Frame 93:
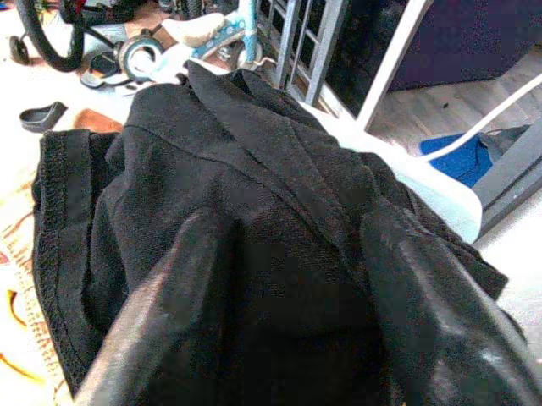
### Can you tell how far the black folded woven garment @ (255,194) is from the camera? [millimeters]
100

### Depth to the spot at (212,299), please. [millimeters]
69

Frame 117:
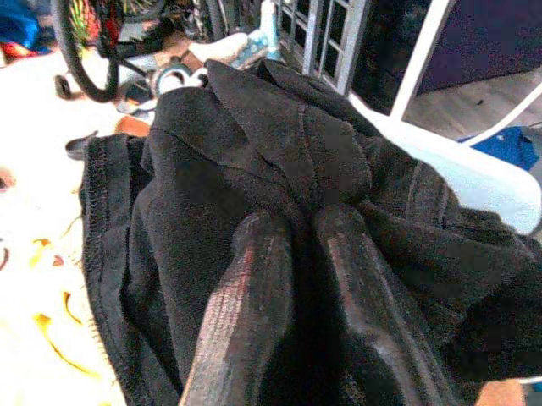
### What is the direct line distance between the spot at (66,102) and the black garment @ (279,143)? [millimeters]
1291

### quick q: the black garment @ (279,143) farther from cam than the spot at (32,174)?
no

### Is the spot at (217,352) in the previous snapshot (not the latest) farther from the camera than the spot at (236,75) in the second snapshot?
no

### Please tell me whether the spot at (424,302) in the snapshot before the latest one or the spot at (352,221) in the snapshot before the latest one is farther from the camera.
spot at (352,221) in the snapshot before the latest one

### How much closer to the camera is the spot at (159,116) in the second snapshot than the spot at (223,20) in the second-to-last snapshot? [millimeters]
890

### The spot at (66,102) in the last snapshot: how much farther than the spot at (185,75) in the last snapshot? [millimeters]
188

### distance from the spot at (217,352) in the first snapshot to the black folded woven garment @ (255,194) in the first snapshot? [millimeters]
44

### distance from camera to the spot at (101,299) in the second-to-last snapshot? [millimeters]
102

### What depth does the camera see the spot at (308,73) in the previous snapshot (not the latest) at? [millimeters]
1083

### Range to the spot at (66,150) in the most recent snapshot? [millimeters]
960

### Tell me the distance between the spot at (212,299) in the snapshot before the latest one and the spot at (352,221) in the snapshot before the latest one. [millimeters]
45

